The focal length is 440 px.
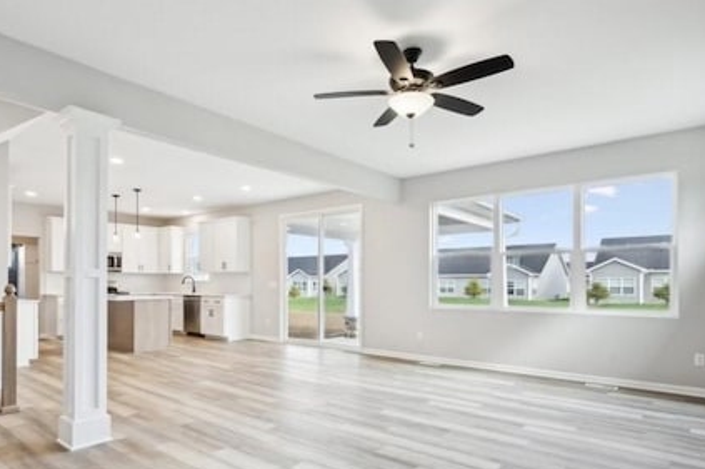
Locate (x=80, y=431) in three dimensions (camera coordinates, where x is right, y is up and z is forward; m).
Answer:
(-1.90, -1.37, 2.86)

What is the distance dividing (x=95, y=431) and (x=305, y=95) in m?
3.04

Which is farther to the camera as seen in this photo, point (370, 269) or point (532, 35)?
point (370, 269)

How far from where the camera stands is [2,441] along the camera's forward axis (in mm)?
2921

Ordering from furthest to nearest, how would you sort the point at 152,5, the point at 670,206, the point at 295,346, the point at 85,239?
the point at 295,346 → the point at 670,206 → the point at 85,239 → the point at 152,5

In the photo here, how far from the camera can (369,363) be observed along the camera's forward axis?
6094 mm

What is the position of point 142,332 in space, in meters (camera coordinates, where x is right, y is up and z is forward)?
(-3.36, -1.58, 6.72)

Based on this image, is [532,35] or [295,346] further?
[295,346]

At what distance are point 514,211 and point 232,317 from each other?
17.8ft

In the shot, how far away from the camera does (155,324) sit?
6929 mm

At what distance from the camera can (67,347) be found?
296 cm

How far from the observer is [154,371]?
5303 millimetres

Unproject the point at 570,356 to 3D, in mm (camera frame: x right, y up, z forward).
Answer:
(2515, -1433, 5185)

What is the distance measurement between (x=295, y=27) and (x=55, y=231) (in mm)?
7540

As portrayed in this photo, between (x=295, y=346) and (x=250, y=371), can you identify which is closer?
(x=250, y=371)

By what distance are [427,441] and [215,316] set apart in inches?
246

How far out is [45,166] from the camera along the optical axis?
18.5ft

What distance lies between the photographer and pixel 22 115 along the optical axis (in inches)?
148

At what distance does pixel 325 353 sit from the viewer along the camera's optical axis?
693cm

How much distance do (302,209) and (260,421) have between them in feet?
16.7

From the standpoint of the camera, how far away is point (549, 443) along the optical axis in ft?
10.2

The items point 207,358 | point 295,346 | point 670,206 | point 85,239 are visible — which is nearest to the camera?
point 85,239

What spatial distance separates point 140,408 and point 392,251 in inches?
165
